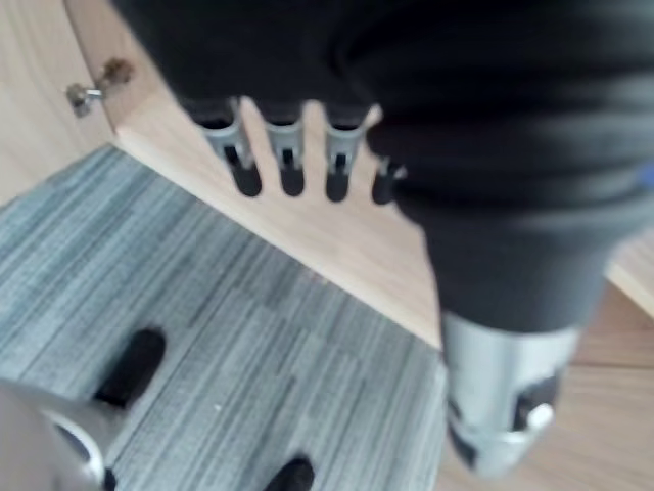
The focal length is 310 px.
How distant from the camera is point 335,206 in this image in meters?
0.642

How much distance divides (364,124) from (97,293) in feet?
1.851

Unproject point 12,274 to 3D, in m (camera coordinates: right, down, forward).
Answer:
(-0.486, 0.034, 0.460)

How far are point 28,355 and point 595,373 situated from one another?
837 millimetres

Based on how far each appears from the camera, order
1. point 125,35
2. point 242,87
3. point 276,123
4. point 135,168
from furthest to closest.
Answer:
1. point 135,168
2. point 125,35
3. point 276,123
4. point 242,87

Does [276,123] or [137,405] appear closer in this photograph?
[276,123]

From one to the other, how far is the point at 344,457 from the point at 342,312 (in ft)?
0.901

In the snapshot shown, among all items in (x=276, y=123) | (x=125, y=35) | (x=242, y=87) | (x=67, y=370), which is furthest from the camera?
(x=67, y=370)

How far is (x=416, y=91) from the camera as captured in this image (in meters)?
0.040

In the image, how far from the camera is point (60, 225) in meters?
0.498

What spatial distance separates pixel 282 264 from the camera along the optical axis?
631mm

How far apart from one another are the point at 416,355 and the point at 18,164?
759 millimetres

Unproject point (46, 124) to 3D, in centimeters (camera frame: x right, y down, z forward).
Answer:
(-36.4, -16.1, 38.6)

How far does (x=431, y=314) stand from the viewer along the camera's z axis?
680mm

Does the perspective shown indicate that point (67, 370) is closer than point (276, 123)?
No

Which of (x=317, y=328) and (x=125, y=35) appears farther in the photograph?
(x=317, y=328)

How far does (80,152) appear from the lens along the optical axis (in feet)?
1.553

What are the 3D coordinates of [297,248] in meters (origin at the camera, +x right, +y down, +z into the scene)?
(-0.074, -0.009, 0.609)

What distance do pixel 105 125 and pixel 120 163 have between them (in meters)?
0.093

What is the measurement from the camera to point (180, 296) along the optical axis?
54.3 cm

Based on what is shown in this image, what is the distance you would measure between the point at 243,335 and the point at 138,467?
0.796 feet

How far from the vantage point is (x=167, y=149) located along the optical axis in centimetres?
53.7

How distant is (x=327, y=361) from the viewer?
621mm
